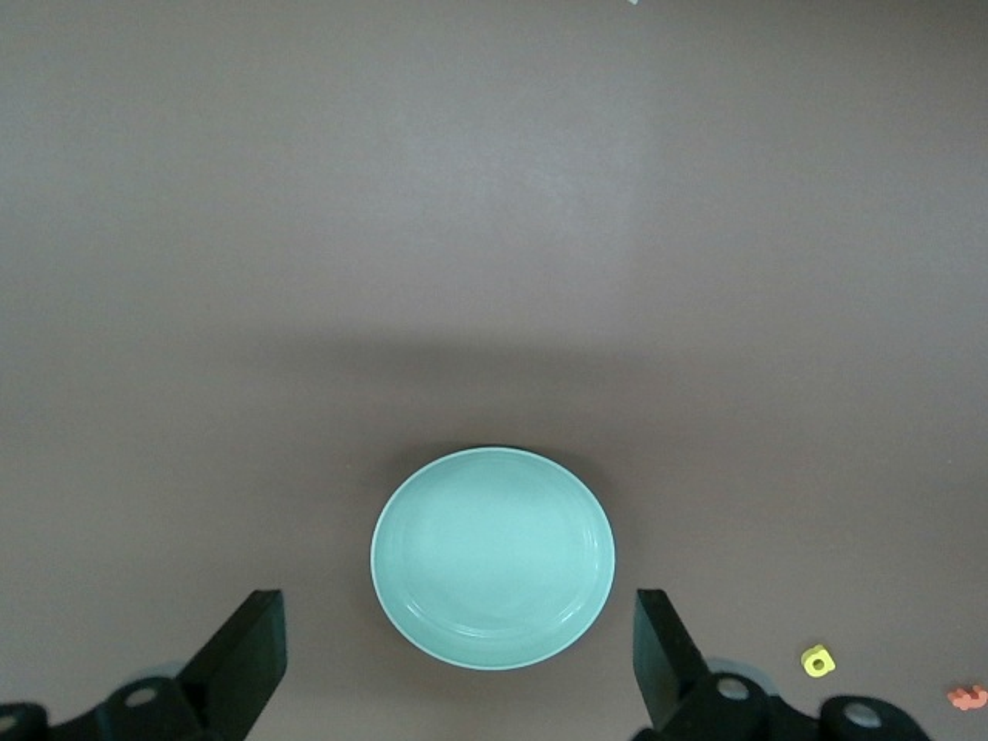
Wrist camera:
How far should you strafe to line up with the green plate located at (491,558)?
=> 0.004 m right
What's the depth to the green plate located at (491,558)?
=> 0.507 m
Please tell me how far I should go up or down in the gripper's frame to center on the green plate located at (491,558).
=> 0.121 m down
